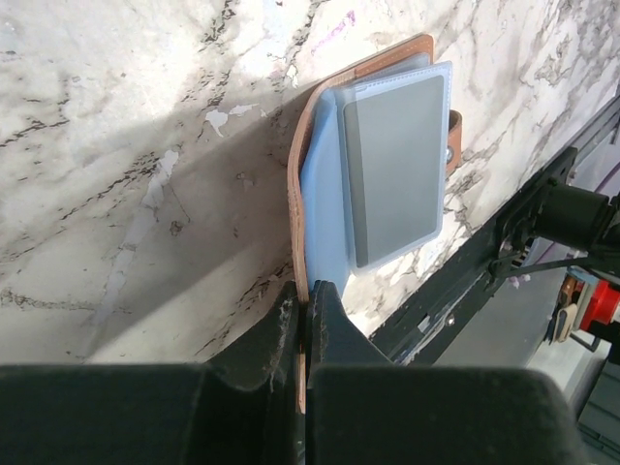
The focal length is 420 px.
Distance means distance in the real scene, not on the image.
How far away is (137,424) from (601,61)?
578 millimetres

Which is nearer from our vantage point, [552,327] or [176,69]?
[176,69]

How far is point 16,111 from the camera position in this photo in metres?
0.101

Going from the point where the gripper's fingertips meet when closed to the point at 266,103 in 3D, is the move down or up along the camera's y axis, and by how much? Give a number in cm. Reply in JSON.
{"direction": "up", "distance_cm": 6.7}

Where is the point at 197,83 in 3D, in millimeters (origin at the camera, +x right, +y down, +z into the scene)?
(-34, -45, 130)

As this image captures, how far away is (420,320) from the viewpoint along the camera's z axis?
338 millimetres

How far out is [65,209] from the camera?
0.382 ft

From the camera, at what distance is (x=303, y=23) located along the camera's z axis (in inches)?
5.90

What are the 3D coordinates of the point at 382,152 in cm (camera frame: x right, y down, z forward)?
(3.3, -3.6, 18.7)

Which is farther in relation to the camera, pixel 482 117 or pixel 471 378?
pixel 482 117

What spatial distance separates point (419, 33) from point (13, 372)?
0.211 m

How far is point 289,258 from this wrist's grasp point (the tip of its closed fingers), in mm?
44

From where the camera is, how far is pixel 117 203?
12.6 centimetres

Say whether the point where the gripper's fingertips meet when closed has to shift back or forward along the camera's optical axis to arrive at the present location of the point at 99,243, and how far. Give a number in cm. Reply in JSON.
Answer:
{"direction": "back", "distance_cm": 2.2}

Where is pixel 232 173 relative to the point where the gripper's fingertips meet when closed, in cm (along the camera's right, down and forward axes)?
(-2.8, -4.1, 0.3)

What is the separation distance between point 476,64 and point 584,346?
2815mm

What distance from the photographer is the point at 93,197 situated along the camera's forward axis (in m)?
0.121

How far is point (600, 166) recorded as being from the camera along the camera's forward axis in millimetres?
649

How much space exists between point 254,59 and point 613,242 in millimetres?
395

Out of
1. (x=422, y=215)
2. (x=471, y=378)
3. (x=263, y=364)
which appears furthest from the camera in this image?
(x=422, y=215)

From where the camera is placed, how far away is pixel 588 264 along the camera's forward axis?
1.331 feet

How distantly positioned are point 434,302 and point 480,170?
0.372 ft

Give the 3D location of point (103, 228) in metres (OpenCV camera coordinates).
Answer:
(-0.060, -0.001, 0.126)

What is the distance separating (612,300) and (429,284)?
1272 millimetres

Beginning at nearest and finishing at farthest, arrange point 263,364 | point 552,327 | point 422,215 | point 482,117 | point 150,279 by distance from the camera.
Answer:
1. point 263,364
2. point 150,279
3. point 422,215
4. point 482,117
5. point 552,327

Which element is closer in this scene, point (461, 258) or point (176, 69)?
point (176, 69)

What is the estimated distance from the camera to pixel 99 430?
0.103ft
